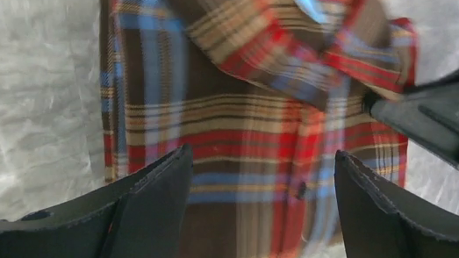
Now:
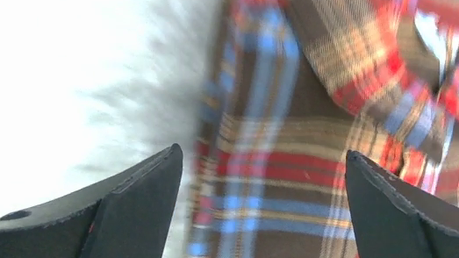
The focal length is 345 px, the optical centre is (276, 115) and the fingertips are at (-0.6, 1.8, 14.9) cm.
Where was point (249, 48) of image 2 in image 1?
[134, 36]
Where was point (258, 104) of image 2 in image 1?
[154, 88]
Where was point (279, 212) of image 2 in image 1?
[192, 187]
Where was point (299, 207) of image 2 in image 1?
[210, 179]
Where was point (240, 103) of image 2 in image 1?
[136, 89]
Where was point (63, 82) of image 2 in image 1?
out of view
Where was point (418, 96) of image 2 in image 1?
[304, 58]
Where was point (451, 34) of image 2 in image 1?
out of view
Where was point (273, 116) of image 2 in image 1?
[171, 96]
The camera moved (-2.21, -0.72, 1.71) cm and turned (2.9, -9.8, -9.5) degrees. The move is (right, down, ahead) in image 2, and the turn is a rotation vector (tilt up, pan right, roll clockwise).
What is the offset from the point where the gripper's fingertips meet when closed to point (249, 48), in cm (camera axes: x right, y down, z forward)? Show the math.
Match in image 1: (134, 36)
Lens distortion: small
Without the rotation = (134, 36) rotated by (-2.9, 9.8, 9.5) degrees = (212, 41)
Shift in x = 212 - 249 = -37 px
Pixels from centre = 212 - 276 = -64 px
Depth = (focal length * move right - pixels from centre * move ahead) / shift = (345 * (-2.21) - (-64) * 1.71) / (-37) = (-762.45 - (-109.44)) / (-37) = -653.01 / (-37) = 17.6 cm
Right of the camera = (x - centre x) * depth / focal length = (249 - 276) * 17.6 / 345 = -1.4 cm
Down from the camera = (y - centre y) * depth / focal length = (48 - 115) * 17.6 / 345 = -3.4 cm
From the fingertips = (right, down, depth) - fingertips = (-1.4, -3.4, 17.6) - (-0.6, 1.8, 14.9) = (-0.8, -5.2, 2.7) cm
If I closed now, would that point be between the fingertips? no
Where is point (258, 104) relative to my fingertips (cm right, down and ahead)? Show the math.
Match in image 1: (154, 88)
Lens distortion: small
Without the rotation = (154, 88) rotated by (-2.9, 9.8, 9.5) degrees = (222, 92)
Shift in x = 222 - 258 = -36 px
Pixels from centre = 222 - 276 = -54 px
Depth = (focal length * move right - pixels from centre * move ahead) / shift = (345 * (-2.21) - (-54) * 1.71) / (-36) = (-762.45 - (-92.34)) / (-36) = -670.11 / (-36) = 18.6 cm
Right of the camera = (x - centre x) * depth / focal length = (258 - 276) * 18.6 / 345 = -1.0 cm
Down from the camera = (y - centre y) * depth / focal length = (104 - 115) * 18.6 / 345 = -0.6 cm
From the fingertips = (right, down, depth) - fingertips = (-1.0, -0.6, 18.6) - (-0.6, 1.8, 14.9) = (-0.4, -2.4, 3.7) cm
If I closed now, would that point be between the fingertips? no
